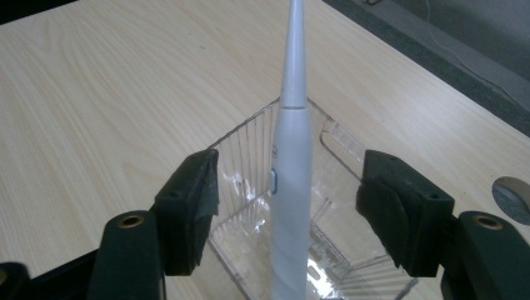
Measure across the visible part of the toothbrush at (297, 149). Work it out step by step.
True size ≈ 2.2 cm
Opposite edges: (273, 149), (311, 150)
Apparent size = √((311 - 273)² + (150 - 149)²) = 38 px
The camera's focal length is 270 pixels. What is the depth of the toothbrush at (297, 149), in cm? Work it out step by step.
Depth = focal length · true size / apparent size = 270 · 2.2 / 38 = 15.6 cm
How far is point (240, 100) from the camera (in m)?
0.30
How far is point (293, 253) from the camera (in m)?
0.16
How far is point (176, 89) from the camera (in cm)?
30.6
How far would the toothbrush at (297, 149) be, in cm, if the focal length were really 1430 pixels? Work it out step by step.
Depth = focal length · true size / apparent size = 1430 · 2.2 / 38 = 82.8 cm
